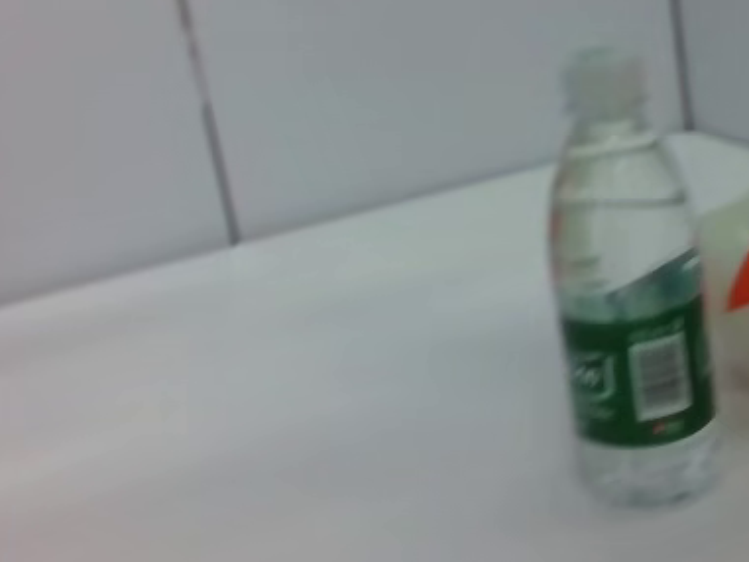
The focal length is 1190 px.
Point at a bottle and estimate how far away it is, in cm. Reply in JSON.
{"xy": [626, 256], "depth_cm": 44.6}
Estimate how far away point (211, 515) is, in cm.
52.3
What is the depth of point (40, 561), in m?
0.507
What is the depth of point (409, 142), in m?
0.981
